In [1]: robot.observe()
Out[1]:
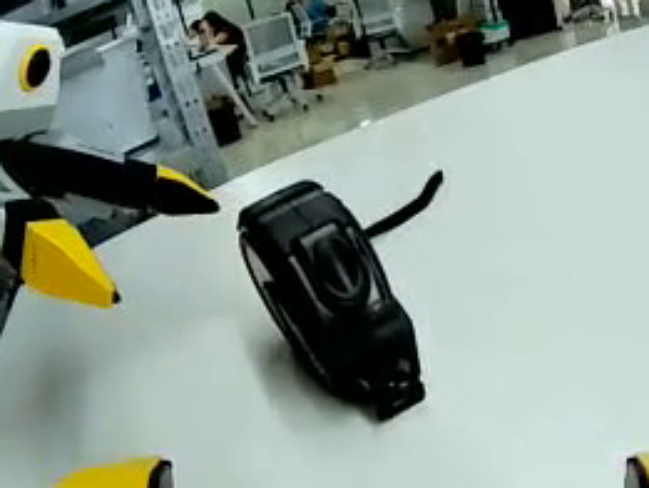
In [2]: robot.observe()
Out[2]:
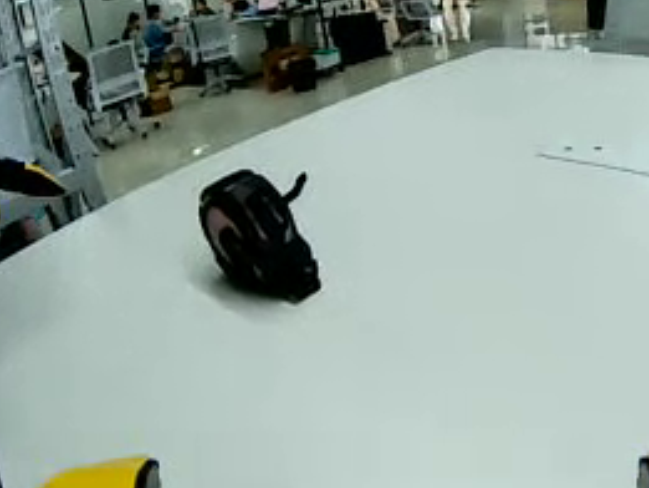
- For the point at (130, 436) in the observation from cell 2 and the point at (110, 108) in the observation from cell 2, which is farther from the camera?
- the point at (110, 108) in the observation from cell 2
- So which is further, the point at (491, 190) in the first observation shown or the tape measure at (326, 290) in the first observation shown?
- the point at (491, 190) in the first observation shown
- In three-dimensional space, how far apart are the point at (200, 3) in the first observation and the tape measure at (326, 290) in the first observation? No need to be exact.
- 6062 mm
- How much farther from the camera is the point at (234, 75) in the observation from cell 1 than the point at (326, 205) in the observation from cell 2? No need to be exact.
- 3795 mm
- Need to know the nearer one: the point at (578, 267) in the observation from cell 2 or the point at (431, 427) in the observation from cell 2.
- the point at (431, 427) in the observation from cell 2
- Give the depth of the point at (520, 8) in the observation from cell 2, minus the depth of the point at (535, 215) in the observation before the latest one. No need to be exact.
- 4365 mm
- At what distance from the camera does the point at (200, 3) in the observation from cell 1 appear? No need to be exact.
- 5431 mm
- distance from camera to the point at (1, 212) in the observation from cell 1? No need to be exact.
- 201 mm
